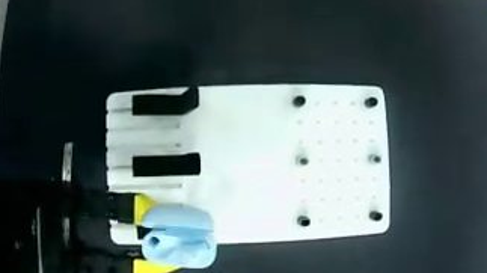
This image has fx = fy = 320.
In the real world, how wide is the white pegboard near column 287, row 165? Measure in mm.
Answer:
About 157 mm.
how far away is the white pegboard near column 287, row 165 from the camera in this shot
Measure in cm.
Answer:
About 31.7 cm.
